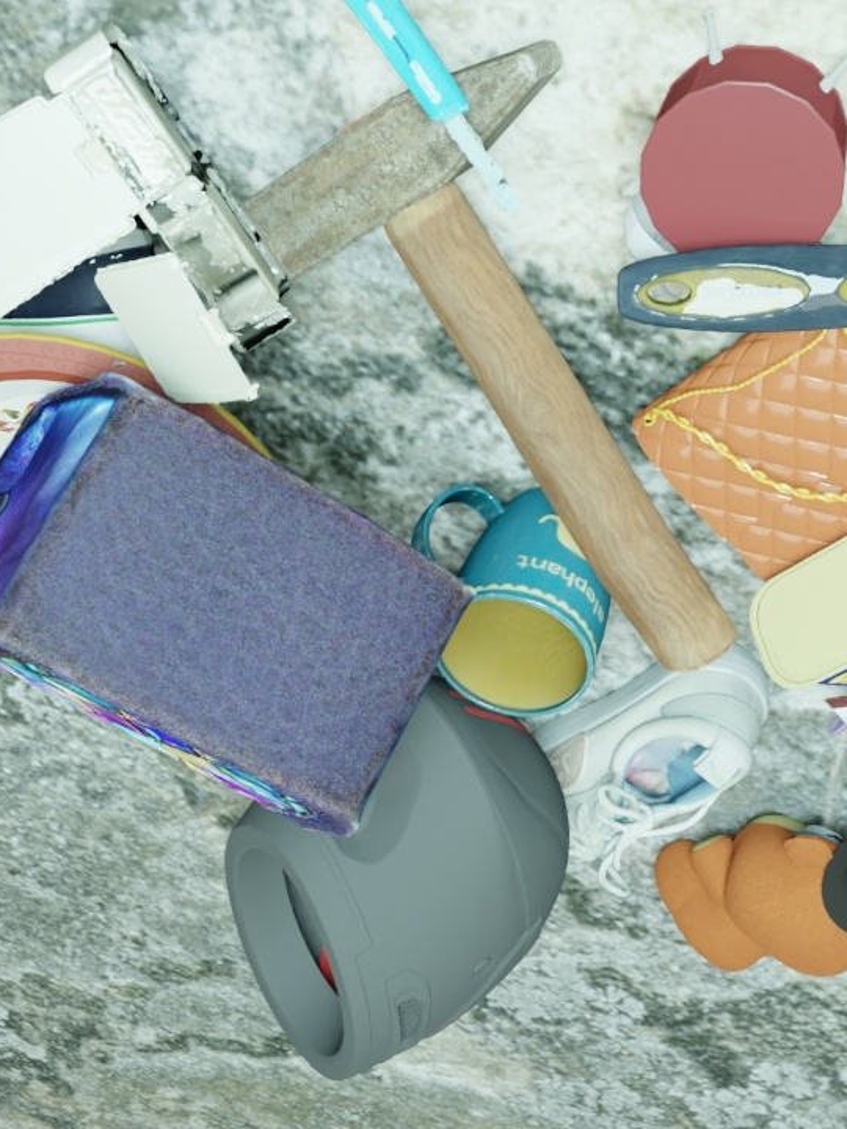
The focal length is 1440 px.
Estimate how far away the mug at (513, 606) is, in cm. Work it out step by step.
Endpoints: (529, 488), (528, 717)
Physical size: about 11.8 cm
Apparent size = sqrt((529 - 528)^2 + (717 - 488)^2) = 229 px
Depth = focal length * physical size / apparent size = 1440 * 11.8 / 229 = 74.2 cm
